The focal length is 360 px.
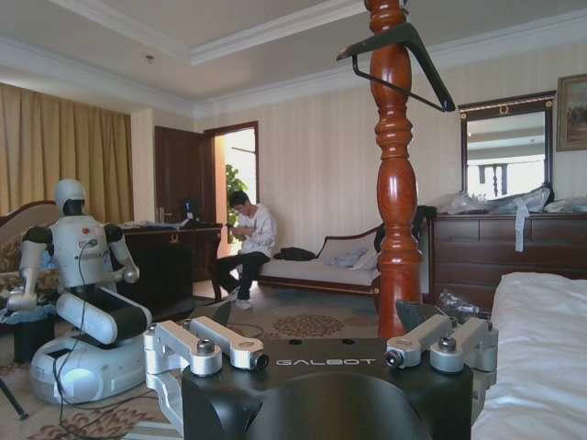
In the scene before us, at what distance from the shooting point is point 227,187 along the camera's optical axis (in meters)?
5.323

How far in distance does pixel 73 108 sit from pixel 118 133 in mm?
618

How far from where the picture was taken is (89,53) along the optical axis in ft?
11.809

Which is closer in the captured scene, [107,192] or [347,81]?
[347,81]

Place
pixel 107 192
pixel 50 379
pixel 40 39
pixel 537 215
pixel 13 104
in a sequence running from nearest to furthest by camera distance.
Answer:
pixel 50 379, pixel 537 215, pixel 40 39, pixel 13 104, pixel 107 192

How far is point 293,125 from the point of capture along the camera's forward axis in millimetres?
4359

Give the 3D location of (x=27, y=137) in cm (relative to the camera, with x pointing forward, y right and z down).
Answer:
(400.8, -299.7, -98.4)

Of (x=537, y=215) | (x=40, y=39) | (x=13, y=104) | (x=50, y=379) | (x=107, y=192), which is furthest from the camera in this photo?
(x=107, y=192)

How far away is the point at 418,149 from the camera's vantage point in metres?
3.602

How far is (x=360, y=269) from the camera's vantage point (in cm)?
322.7

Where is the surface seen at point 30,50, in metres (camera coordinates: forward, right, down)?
(3.487, -2.578, -1.694)

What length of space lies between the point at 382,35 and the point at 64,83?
4311 mm

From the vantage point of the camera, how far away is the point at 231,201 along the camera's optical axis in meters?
3.746

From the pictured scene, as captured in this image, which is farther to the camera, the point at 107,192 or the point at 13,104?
the point at 107,192

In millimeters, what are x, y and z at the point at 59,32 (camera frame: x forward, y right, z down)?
(3210, -2120, -1725)

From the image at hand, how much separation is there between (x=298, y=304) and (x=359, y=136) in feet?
6.286

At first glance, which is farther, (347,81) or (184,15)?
(347,81)

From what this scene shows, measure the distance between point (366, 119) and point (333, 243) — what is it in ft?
4.563

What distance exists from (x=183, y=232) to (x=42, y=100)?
8.779 feet

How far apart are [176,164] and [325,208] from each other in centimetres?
203.1

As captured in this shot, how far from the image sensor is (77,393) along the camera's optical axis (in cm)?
170.0

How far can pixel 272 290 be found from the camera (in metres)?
4.275

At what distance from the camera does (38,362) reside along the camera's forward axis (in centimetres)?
176.9
